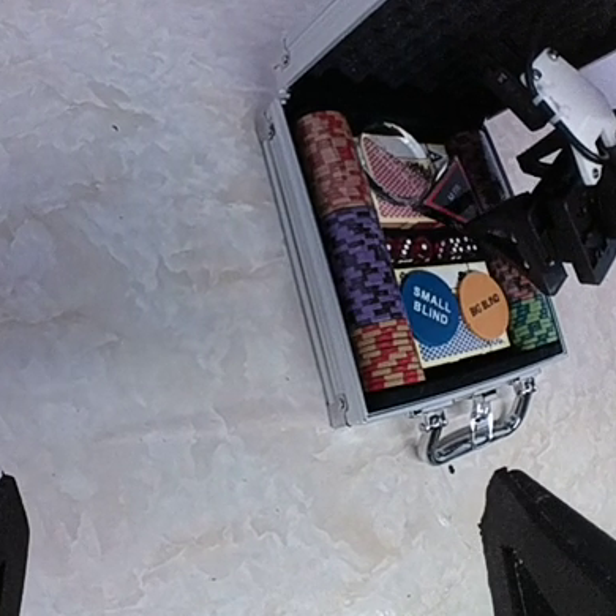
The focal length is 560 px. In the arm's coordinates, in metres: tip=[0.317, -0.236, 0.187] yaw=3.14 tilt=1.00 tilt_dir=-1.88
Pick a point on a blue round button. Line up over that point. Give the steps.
Blue round button: at (430, 304)
Where the gripper would land: (95, 503)
Error right in the image: about 0.191 m
Error up in the image: about 0.115 m
Image right, in the arm's axes = (cos(yaw), sin(yaw)) = (cos(3.14), sin(3.14)) = (-1.000, 0.002)
Image up, in the arm's axes = (-sin(yaw), cos(yaw)) = (-0.002, -1.000)
Move = error right * image right + error up * image up = 0.191 * (-1.000, 0.002) + 0.115 * (-0.002, -1.000) = (-0.191, -0.115) m
Target = tip + move = (0.317, -0.236) + (-0.191, -0.115) = (0.126, -0.351) m
Distance to move = sqrt((-0.191)^2 + (-0.115)^2) = 0.223 m
Lined up before the move (within 0.02 m)? 0.223 >= 0.02, so no
